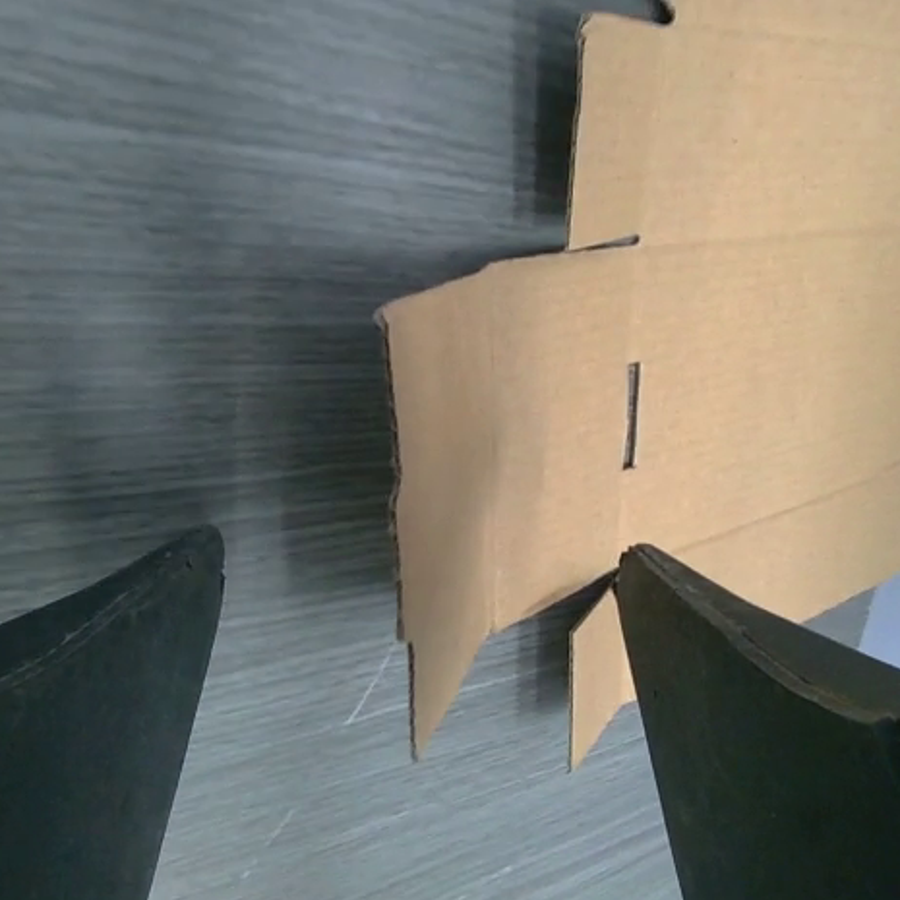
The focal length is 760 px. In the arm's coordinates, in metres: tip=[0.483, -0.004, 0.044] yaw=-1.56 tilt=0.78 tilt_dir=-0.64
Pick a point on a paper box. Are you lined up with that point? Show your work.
Paper box: pixel (773, 366)
Where the gripper would land if it went straight down: (416, 553)
Error right in the image ≈ 0.143 m
Error up in the image ≈ 0.022 m
Image right, in the arm's axes = (cos(yaw), sin(yaw)) = (cos(-1.56), sin(-1.56)) = (0.011, -1.000)
Image up, in the arm's axes = (-sin(yaw), cos(yaw)) = (1.000, 0.011)
Move = error right × image right + error up × image up = 0.143 × (0.011, -1.000) + 0.022 × (1.000, 0.011) = (0.024, -0.143) m
New position = tip + move = (0.483, -0.004) + (0.024, -0.143) = (0.507, -0.147) m
Distance to move = √(0.024² + (-0.143)²) = 0.145 m
Lined up (within 0.02 m)? 0.145 ≥ 0.02, so no
